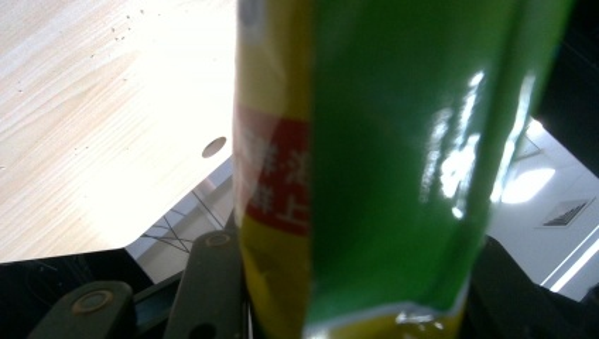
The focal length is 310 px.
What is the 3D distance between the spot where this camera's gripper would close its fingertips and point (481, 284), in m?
0.058

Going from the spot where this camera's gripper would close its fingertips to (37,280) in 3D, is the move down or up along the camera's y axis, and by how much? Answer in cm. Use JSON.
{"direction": "down", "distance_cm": 32.3}

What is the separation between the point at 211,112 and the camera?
0.427 m

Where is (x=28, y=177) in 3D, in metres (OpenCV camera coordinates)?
(-0.248, 0.006, 0.280)

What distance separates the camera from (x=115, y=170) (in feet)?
1.210

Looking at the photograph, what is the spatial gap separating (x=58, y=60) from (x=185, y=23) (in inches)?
4.00

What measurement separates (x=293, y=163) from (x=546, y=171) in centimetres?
293.4

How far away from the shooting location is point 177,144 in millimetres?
431

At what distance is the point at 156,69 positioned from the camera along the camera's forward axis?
0.285m

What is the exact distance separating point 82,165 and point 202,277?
327 millimetres

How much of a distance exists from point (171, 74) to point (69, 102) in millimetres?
93

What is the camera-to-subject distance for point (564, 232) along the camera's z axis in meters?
2.222

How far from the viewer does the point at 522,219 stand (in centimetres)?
236.7

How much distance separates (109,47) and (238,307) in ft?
0.804

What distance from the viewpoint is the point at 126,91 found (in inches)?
10.95

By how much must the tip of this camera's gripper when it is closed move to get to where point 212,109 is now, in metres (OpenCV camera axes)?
(-0.127, -0.093, 0.312)

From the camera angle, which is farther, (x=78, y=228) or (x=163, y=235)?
(x=163, y=235)

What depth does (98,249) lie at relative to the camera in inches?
20.37

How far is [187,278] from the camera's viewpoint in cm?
6.6

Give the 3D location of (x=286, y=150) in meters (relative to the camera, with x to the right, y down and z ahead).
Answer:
(-0.002, -0.004, 0.054)

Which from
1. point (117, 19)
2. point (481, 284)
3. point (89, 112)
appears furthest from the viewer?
point (89, 112)

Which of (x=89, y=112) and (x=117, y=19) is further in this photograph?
(x=89, y=112)

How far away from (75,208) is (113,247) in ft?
0.755

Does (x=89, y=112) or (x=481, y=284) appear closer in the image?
(x=481, y=284)

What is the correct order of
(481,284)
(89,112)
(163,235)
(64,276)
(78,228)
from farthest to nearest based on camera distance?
(163,235)
(64,276)
(78,228)
(89,112)
(481,284)

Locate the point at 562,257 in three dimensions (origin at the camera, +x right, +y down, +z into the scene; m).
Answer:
(1.926, 0.635, 2.213)

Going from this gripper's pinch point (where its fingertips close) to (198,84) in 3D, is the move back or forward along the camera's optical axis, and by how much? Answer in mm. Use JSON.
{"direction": "forward", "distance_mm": 239}
